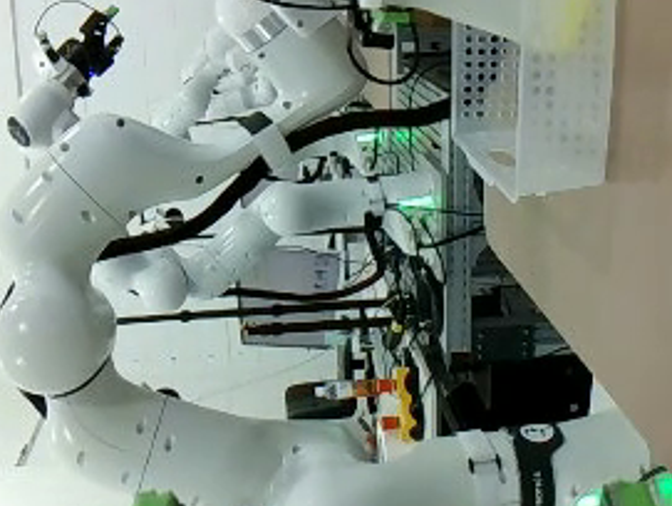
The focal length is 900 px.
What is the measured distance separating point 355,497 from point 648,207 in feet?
1.329

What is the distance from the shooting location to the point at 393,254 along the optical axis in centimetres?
233.1

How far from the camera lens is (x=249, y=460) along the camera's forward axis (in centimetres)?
87.2

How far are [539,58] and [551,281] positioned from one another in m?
0.252

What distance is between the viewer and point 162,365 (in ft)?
13.954

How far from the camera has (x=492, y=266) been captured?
2034mm

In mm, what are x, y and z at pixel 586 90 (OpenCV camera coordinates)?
(182, -119, 628)

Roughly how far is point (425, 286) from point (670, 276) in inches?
61.09

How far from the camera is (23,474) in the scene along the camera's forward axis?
157.15 inches

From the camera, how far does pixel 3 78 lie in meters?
4.110

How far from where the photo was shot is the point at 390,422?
212.2 cm

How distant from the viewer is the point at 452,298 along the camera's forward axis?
197.8cm

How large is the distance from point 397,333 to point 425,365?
0.300 metres

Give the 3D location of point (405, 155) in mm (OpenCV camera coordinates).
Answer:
(178, -253, 2294)

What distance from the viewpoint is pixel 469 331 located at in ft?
6.673

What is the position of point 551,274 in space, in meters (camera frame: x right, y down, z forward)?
(0.196, 0.019, 0.797)

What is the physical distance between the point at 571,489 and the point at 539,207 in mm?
291
